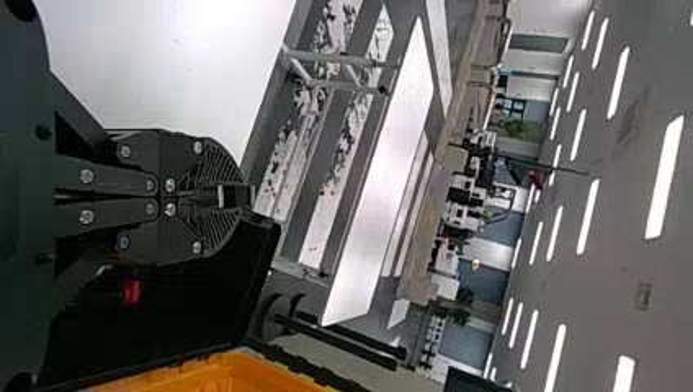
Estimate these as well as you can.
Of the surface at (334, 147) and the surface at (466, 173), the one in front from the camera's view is the surface at (334, 147).
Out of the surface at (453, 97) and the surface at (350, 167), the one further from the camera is the surface at (453, 97).
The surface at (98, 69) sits 0.37 metres from the camera.
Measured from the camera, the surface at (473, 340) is 12.35 metres away.
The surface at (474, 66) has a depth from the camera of 7.15 metres.
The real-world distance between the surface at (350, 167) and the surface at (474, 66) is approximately 5.37 metres.
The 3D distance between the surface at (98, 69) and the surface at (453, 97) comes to 6.88 metres.
